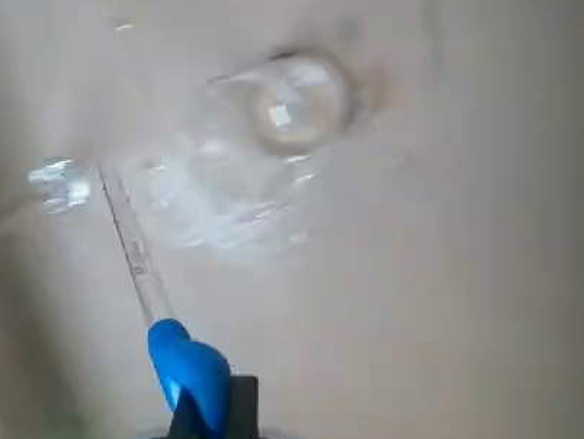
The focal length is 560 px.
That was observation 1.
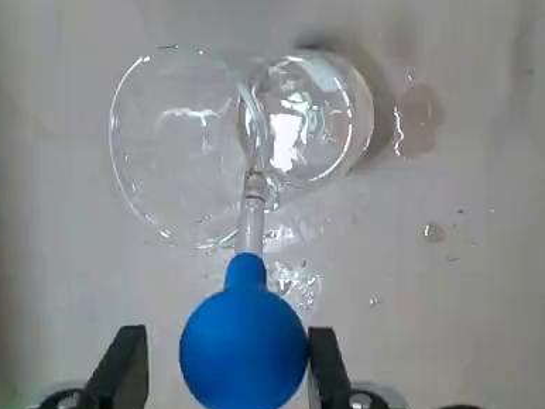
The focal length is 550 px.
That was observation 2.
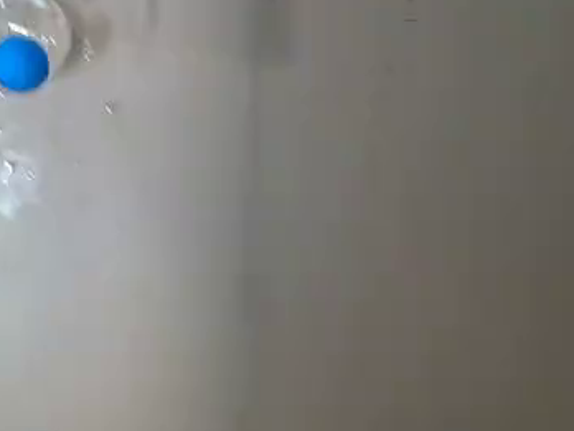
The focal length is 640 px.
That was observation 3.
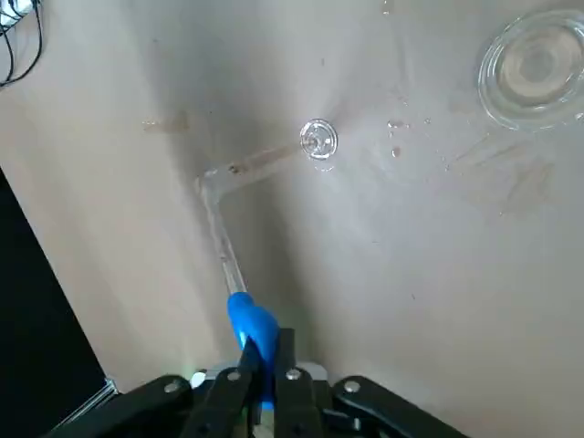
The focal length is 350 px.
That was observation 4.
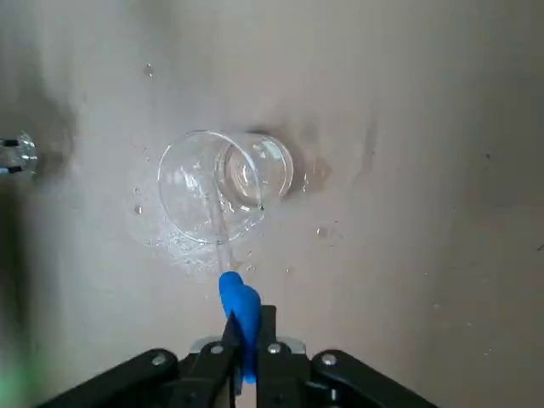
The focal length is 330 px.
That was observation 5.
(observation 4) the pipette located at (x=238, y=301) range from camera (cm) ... 14.9
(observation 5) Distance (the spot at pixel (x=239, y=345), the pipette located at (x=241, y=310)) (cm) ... 2.0
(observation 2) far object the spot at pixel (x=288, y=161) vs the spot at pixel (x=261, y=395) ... spot at pixel (x=288, y=161)
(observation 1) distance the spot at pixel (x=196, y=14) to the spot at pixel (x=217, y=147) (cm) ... 11.6
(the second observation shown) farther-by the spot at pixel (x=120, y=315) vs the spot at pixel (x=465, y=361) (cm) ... 16.5
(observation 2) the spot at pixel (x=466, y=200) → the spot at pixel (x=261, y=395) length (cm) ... 20.2
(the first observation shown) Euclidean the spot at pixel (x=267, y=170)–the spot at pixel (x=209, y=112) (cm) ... 7.4
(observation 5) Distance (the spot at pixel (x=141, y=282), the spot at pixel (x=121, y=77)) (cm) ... 27.0
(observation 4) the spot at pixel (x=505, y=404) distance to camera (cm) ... 54.3
